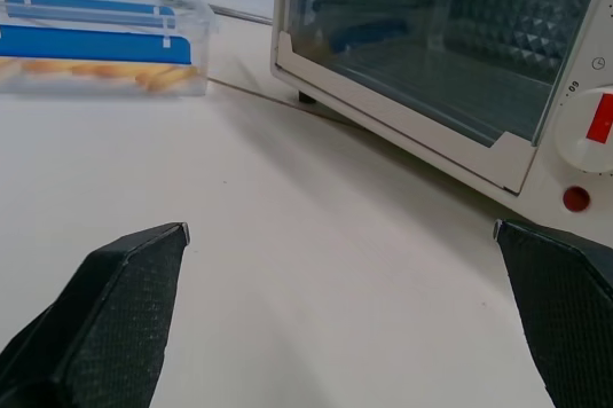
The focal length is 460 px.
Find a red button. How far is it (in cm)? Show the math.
Position in the image: (578, 197)
Opposite edges: (564, 193), (588, 205)
Size in pixels = √((588 - 564)² + (205 - 193)²) = 27 px
True size ≈ 1.2 cm
Depth = focal length · true size / size in pixels = 460 · 1.2 / 27 = 20.4 cm
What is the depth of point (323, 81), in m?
0.370
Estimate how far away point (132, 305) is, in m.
0.073
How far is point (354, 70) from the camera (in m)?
0.345
